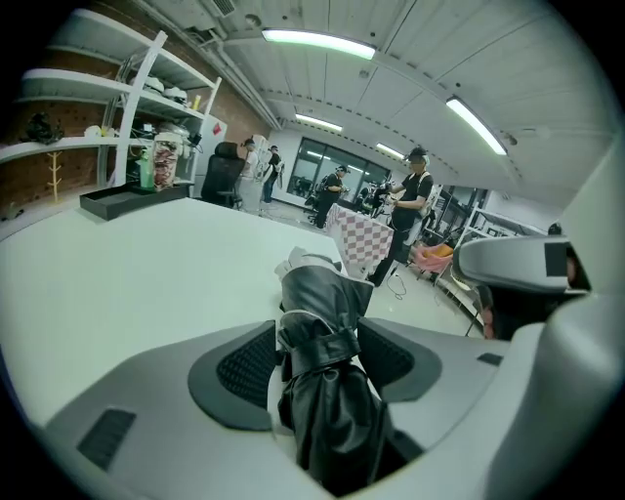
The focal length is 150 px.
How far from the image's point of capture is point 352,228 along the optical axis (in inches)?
57.28

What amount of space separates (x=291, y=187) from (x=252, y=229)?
529.8 cm

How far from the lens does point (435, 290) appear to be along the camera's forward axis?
2578 mm

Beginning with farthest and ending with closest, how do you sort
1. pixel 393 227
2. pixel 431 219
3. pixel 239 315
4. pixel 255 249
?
pixel 431 219, pixel 393 227, pixel 255 249, pixel 239 315

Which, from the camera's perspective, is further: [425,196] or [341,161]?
[341,161]

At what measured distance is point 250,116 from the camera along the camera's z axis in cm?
291.0

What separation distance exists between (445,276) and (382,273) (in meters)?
2.683

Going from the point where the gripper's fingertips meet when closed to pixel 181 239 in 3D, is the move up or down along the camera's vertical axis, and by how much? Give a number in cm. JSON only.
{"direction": "up", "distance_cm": 7.0}

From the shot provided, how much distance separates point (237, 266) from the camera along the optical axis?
0.227m

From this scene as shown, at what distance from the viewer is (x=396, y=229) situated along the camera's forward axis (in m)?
1.687

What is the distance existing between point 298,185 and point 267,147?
1.668 metres

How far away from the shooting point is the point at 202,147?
146.6 centimetres

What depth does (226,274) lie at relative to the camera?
0.198 meters

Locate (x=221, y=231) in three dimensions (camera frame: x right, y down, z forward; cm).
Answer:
(-21.3, -3.8, 30.5)

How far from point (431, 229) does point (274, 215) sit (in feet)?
19.737

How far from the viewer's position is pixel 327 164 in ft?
15.922

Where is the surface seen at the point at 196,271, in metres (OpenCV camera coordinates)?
(-0.168, 0.033, 0.178)

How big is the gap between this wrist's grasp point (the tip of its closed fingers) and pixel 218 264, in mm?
193

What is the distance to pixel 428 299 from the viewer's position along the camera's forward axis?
2.136m

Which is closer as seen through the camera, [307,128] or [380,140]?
[380,140]

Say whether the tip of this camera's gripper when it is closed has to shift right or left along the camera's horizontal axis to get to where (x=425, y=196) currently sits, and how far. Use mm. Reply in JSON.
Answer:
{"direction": "right", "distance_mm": 1192}

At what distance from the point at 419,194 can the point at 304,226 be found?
99.44 inches

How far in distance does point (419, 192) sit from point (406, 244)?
2.456 ft

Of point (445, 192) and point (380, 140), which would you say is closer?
point (380, 140)

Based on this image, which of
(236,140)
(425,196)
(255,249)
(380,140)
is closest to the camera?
(255,249)

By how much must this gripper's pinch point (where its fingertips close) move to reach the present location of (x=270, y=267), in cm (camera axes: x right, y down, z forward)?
(-8.6, -2.0, 14.7)

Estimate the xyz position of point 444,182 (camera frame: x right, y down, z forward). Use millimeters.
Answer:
(4340, -2223, 3726)
